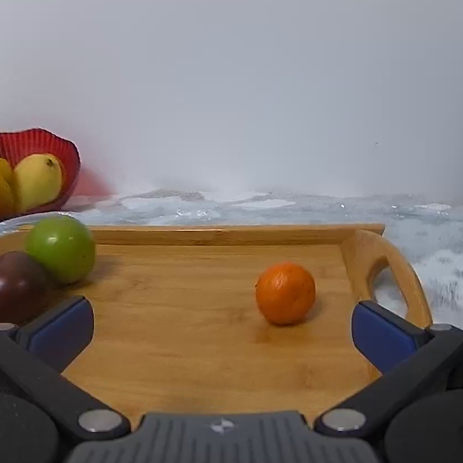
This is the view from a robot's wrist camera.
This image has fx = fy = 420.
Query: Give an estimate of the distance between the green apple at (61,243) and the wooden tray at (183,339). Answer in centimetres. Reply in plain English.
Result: distance from the green apple at (61,243) to the wooden tray at (183,339) is roughly 12.9 centimetres
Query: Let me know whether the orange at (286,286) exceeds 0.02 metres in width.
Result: yes
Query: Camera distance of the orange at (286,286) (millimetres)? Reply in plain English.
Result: From the lens, the orange at (286,286) is about 253 millimetres away.
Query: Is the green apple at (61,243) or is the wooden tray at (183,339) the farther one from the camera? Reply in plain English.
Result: Between the green apple at (61,243) and the wooden tray at (183,339), the object deeper in the scene is the green apple.
